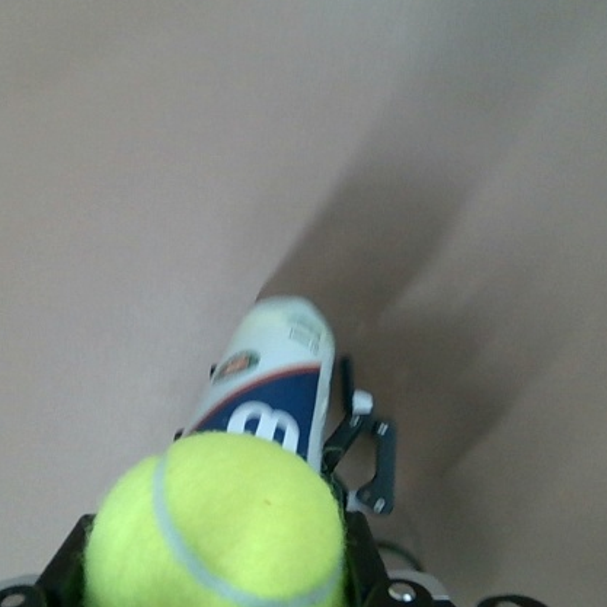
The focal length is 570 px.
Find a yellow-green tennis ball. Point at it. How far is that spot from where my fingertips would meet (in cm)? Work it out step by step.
Where the fingertips would meet: pixel (222, 534), depth ≈ 16.4 cm
Yellow-green tennis ball: pixel (216, 546), depth ≈ 11.8 cm
Forward = object depth - fingertip depth = 11.8 - 16.4 = -4.6 cm
Right of the fingertips ≈ 0.2 cm
Down from the fingertips ≈ -1.4 cm
Distance = √(forward² + right² + down²) = √((-4.6)² + 0.2² + (-1.4)²) = 4.8 cm
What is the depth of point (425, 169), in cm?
35.8
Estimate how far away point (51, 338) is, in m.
0.455
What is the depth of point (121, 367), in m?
0.453
